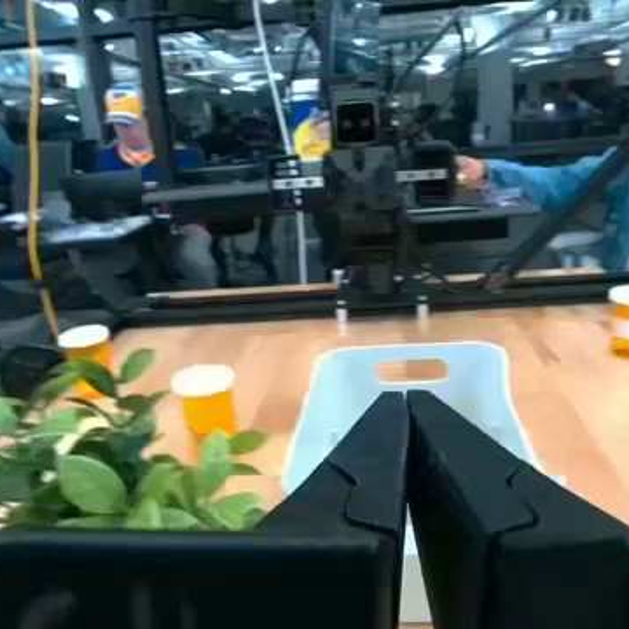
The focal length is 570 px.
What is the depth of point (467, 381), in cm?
41.2
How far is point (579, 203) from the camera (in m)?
0.667
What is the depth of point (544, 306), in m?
0.701
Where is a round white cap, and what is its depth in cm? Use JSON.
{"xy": [203, 381], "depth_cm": 42.8}
